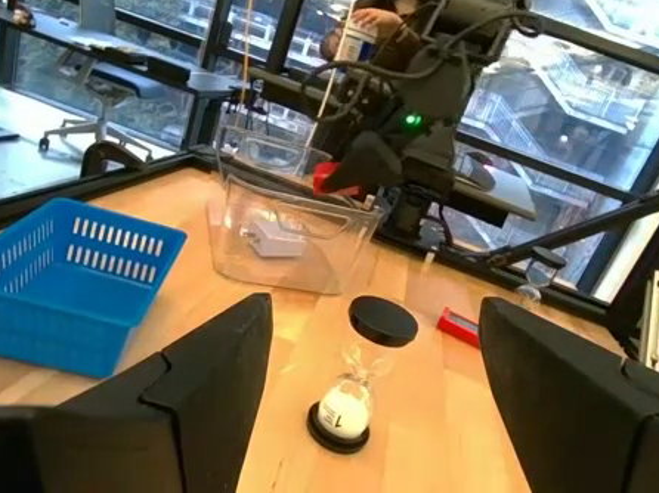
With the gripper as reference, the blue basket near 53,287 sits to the left.
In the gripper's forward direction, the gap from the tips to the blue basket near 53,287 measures 9.6 in.
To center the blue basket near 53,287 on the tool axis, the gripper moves 9.1 in left and 4.5 in down.
